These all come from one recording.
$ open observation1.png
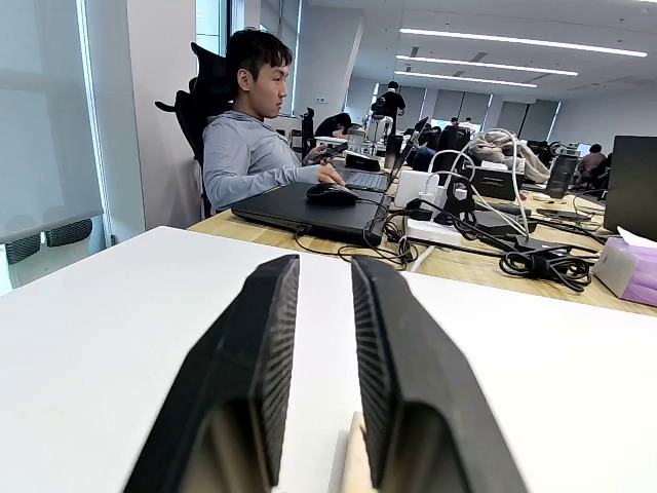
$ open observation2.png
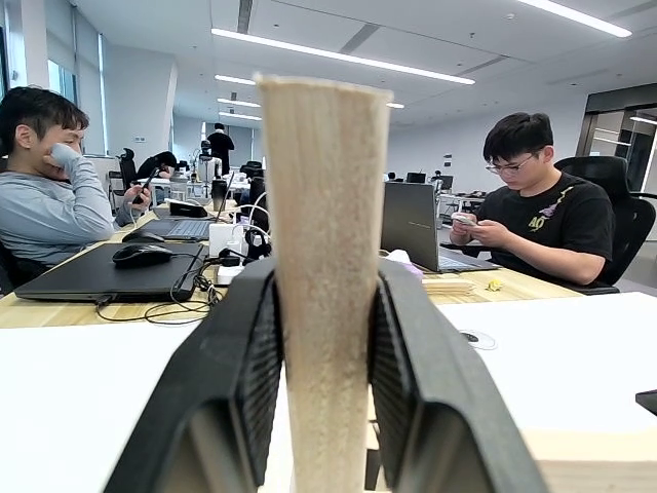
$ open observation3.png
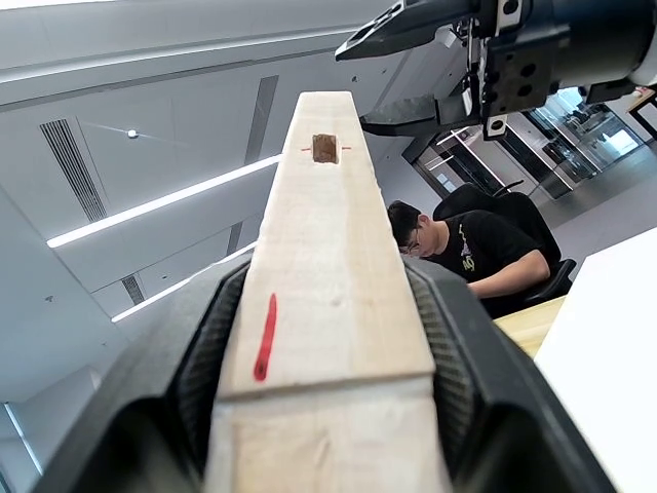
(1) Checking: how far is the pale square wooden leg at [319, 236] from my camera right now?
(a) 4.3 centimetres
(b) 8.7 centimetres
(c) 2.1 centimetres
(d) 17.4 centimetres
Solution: b
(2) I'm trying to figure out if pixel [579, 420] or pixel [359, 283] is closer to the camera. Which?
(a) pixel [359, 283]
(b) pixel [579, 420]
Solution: a
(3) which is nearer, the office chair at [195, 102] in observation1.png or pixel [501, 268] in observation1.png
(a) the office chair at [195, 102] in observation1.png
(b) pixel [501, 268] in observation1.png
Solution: b
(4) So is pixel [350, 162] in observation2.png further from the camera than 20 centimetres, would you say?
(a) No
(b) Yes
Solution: a
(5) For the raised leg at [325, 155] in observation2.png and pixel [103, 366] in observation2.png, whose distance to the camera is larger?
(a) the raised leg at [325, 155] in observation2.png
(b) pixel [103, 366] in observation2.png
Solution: b
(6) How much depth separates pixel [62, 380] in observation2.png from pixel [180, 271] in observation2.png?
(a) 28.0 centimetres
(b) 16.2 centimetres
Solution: a
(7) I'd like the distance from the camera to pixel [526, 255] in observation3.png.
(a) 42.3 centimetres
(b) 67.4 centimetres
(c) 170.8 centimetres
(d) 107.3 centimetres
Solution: d
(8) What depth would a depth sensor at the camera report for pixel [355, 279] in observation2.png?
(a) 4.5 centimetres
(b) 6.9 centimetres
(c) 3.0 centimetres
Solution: b
